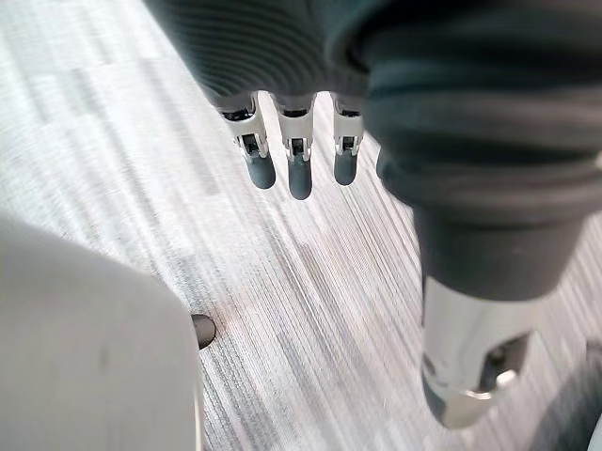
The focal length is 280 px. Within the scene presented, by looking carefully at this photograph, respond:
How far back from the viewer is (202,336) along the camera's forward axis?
507 millimetres

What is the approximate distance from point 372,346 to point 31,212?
2.261ft

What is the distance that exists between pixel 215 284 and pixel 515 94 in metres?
0.561

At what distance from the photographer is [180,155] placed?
1.846ft

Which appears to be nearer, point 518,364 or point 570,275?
point 518,364

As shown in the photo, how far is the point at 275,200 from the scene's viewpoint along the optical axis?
2.053ft

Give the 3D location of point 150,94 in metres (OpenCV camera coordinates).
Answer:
(-0.312, -0.273, 0.562)

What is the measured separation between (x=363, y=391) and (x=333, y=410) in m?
0.079

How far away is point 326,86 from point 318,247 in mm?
571

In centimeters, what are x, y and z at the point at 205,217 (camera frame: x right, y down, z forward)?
(-20.5, -3.0, 56.2)

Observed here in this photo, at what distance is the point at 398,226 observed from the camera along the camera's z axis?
29.54 inches

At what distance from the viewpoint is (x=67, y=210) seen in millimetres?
475

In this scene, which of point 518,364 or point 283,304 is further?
point 283,304

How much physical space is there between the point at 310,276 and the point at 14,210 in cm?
52.2

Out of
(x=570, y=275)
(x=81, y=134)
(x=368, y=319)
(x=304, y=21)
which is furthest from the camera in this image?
(x=570, y=275)

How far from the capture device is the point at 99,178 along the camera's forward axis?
50.2 cm

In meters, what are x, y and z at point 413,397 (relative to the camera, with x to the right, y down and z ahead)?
(0.246, 0.390, 0.668)

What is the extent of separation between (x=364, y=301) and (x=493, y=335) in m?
0.623

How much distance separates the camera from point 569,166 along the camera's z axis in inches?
1.95

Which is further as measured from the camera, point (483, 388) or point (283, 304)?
point (283, 304)

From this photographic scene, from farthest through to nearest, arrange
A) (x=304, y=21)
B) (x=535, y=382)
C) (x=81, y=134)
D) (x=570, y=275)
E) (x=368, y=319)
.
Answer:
(x=570, y=275)
(x=535, y=382)
(x=368, y=319)
(x=81, y=134)
(x=304, y=21)

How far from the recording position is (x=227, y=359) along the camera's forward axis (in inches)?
21.10

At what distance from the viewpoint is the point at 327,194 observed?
0.681m
